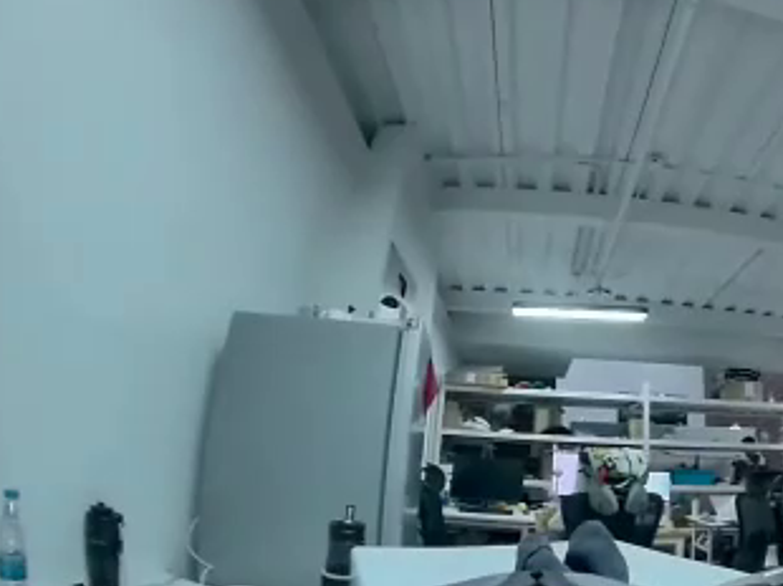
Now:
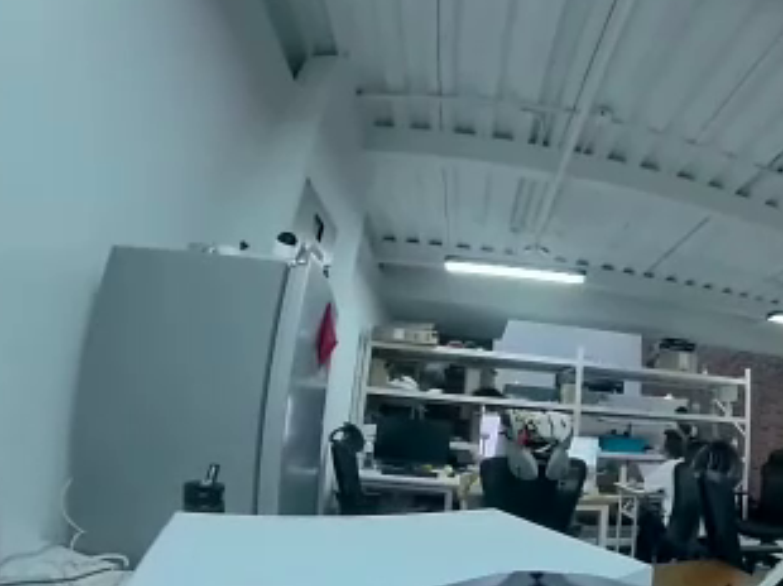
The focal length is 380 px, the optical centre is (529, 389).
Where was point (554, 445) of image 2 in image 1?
[632, 481]
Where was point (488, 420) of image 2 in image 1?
[562, 458]
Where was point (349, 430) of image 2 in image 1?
[432, 470]
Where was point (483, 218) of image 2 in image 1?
[545, 265]
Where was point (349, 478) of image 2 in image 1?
[432, 516]
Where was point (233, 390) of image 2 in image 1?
[357, 439]
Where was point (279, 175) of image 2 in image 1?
[362, 238]
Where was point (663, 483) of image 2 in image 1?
[733, 515]
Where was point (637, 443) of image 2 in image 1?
[707, 475]
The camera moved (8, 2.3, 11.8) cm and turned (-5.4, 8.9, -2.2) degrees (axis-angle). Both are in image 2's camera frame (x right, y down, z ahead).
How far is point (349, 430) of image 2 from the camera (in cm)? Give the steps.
In image 1: (432, 470)
Lens distortion: too large to triangulate
Depth by eye ≈ 217.4 cm
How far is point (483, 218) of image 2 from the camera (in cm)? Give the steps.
In image 1: (545, 265)
Lens distortion: too large to triangulate
Depth by eye ≈ 305.5 cm
